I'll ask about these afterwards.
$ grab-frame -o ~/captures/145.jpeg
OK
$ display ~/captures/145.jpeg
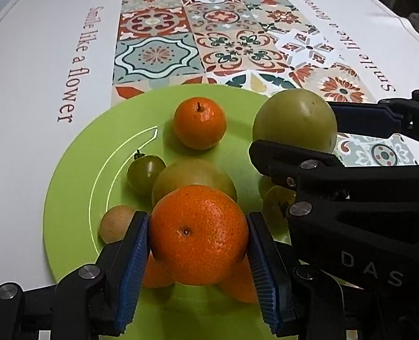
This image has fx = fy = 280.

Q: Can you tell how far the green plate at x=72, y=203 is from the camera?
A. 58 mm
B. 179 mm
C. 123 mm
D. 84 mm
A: B
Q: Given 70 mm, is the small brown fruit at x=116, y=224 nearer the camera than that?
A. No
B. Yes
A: A
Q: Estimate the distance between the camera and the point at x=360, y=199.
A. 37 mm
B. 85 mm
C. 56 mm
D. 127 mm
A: B
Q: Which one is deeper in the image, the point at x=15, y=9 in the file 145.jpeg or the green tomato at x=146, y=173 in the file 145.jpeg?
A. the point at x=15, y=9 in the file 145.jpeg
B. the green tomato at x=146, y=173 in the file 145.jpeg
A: A
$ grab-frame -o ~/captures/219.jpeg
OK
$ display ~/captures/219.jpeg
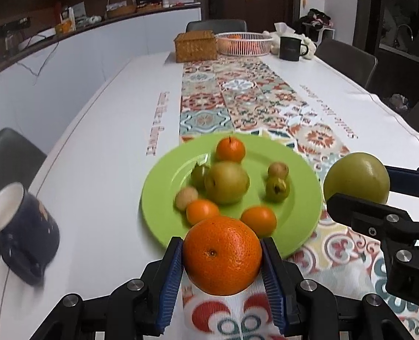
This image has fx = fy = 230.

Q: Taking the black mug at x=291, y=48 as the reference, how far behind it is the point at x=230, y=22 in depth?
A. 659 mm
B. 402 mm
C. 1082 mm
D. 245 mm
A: B
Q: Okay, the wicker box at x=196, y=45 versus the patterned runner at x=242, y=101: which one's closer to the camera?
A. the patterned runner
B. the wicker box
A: A
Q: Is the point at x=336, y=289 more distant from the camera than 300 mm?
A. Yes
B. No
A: B
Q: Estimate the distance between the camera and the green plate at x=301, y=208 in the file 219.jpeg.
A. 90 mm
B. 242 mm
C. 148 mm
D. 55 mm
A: B
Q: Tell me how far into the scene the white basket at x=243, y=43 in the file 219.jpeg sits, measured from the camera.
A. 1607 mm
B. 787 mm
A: B
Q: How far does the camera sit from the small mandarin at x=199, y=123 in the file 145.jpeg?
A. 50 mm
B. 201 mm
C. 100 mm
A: B
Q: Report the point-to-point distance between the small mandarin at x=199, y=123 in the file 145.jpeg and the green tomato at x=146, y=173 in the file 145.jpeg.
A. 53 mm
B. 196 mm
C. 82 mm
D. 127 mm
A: A
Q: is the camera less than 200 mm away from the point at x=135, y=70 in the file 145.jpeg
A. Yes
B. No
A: B
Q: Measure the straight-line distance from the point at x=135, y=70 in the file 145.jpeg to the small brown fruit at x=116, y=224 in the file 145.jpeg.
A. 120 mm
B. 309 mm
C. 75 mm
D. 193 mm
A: D
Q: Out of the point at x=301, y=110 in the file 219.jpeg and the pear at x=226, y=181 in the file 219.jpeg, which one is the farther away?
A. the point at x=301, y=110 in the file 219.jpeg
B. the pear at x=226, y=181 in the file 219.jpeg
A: A
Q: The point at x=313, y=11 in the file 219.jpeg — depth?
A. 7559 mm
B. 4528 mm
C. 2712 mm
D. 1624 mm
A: D
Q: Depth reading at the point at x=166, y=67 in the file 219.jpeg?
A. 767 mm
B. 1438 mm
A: A
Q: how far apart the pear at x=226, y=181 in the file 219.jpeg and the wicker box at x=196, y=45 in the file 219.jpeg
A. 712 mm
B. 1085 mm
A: A
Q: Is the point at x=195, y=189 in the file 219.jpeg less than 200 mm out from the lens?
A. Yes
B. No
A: B
